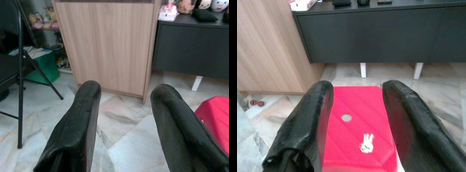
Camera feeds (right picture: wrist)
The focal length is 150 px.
The distance from the keys located at (367, 143) to the stool located at (352, 99) is 15.7 cm.
Relative to the camera, the surface at (455, 115) sits at a depth of 90.9 cm.
Comparing how far the stool located at (352, 99) and the surface at (333, 45) are from the camera, the farther is the surface at (333, 45).
Of the surface at (315, 113) and the keys located at (367, 143), the lower depth value goes to the surface at (315, 113).
The surface at (246, 150) lies at roughly 87.4 cm from the camera.
Comparing the surface at (339, 123) with the surface at (448, 105), the object at greater depth is the surface at (448, 105).
The camera is separated from the surface at (255, 153) by 85.8 cm.
A string stretched from the surface at (246, 150) to the surface at (455, 115) would measure 127.2 cm.
